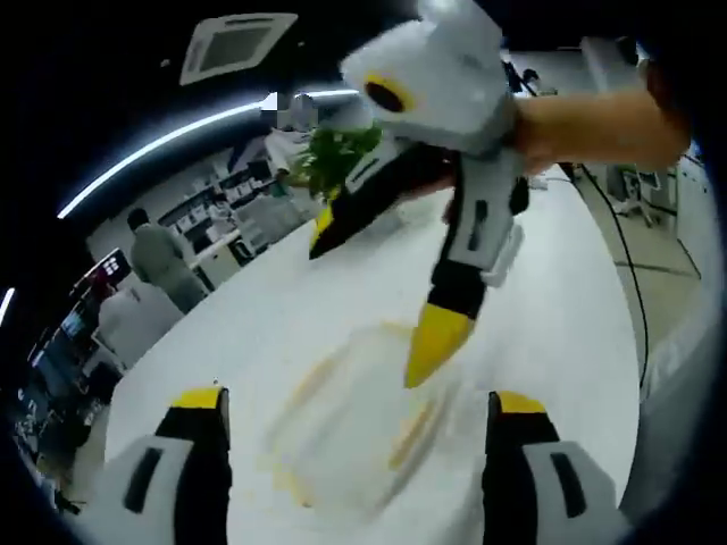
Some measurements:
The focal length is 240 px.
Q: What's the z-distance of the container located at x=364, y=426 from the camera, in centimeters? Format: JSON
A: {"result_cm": 22.0}
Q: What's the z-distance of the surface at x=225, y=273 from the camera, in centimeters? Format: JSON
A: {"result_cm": 245.7}
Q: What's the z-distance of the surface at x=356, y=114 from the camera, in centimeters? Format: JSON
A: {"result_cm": 450.7}
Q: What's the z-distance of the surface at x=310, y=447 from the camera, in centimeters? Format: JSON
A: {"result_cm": 21.3}
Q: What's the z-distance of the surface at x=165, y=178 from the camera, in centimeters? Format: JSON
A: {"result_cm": 345.1}
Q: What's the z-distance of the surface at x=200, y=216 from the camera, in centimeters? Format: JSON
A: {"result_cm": 408.8}
